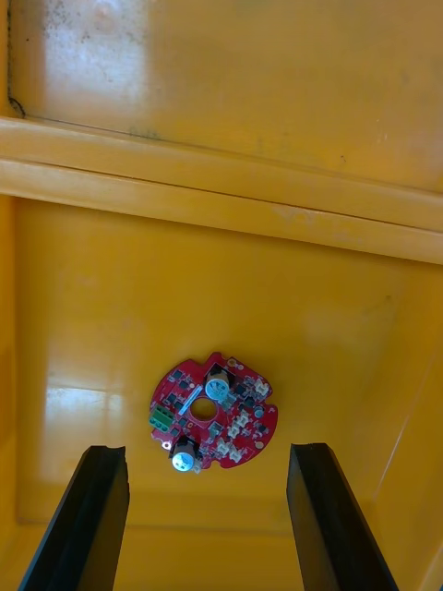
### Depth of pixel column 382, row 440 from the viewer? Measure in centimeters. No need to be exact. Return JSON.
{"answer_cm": 29}

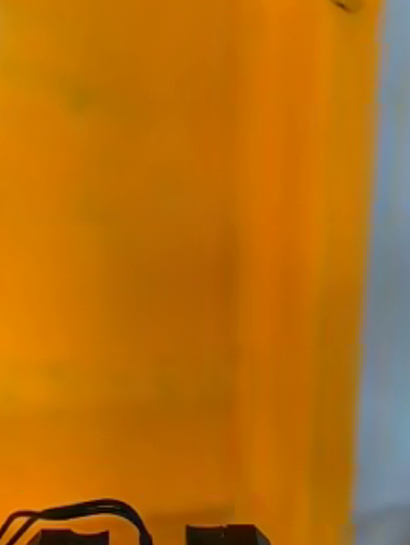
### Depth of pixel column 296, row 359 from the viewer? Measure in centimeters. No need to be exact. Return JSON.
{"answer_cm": 22}

